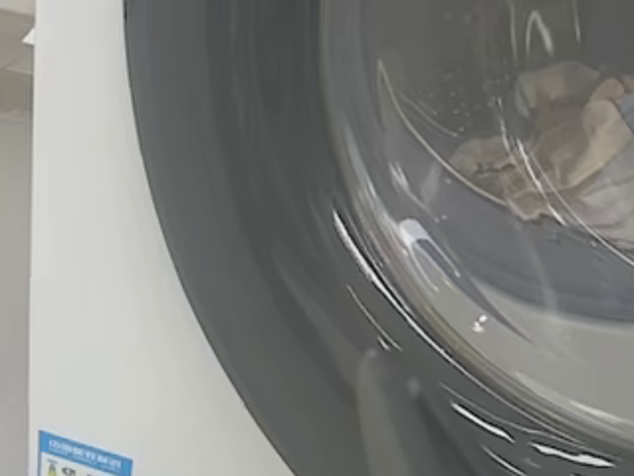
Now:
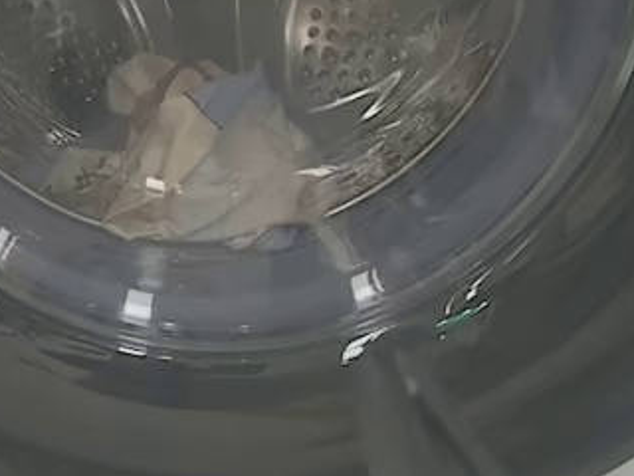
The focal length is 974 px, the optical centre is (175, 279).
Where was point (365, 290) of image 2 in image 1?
out of view
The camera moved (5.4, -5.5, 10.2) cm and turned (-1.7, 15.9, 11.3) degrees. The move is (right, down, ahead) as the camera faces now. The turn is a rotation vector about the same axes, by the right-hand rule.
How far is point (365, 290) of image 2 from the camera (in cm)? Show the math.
Match in image 1: out of view, so can't triangulate
Estimated depth ≈ 42.7 cm
